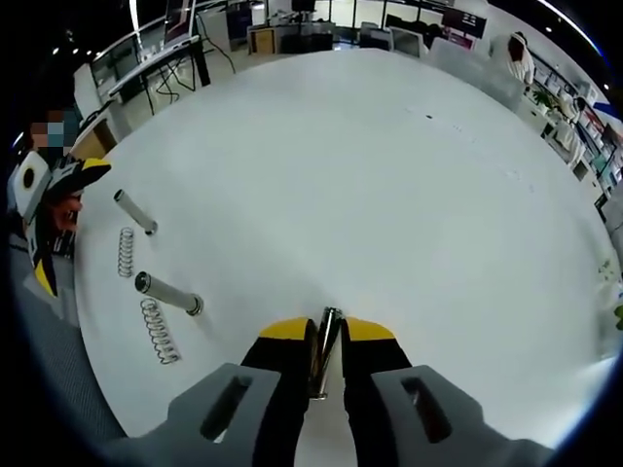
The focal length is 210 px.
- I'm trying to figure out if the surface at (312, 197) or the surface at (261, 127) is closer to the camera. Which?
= surface at (312, 197)
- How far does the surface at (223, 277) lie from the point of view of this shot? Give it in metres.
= 0.138
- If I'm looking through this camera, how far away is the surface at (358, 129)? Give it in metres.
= 0.238
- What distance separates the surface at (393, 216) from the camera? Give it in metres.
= 0.167
